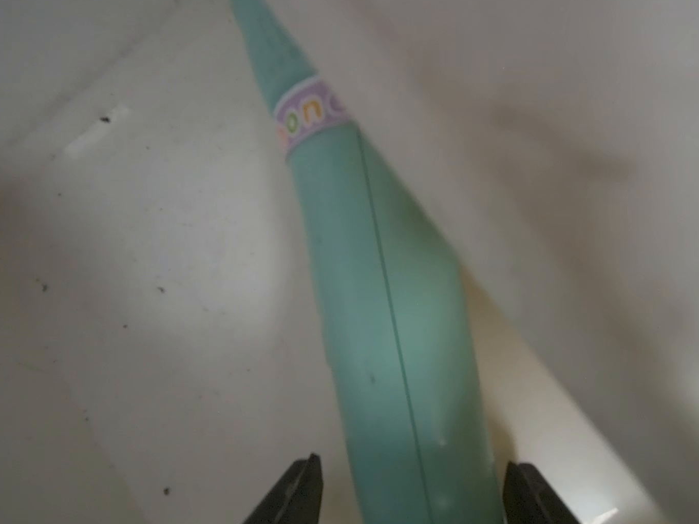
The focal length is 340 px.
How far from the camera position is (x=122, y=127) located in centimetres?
12.2

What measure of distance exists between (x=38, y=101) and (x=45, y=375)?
76mm

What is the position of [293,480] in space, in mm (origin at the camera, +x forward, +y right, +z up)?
(85, -13, -50)

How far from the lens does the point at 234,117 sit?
0.116 m

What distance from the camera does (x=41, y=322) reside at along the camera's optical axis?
12.5 centimetres

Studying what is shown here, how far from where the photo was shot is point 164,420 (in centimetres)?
11.8

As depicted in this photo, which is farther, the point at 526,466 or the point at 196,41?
the point at 196,41

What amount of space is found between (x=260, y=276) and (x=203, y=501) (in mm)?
69

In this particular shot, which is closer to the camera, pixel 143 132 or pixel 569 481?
pixel 569 481

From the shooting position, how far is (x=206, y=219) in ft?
0.385

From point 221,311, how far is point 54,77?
75 mm

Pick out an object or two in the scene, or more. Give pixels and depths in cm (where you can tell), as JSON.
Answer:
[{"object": "microphone", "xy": [382, 287]}, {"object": "drawer", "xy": [74, 367], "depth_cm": 12.4}]

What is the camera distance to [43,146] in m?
0.124

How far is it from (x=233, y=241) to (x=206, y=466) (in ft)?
0.218

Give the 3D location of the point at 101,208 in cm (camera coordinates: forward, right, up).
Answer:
(12.3, -7.4, 1.5)

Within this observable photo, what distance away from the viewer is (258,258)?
0.115 m

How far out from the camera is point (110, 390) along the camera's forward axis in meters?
0.121
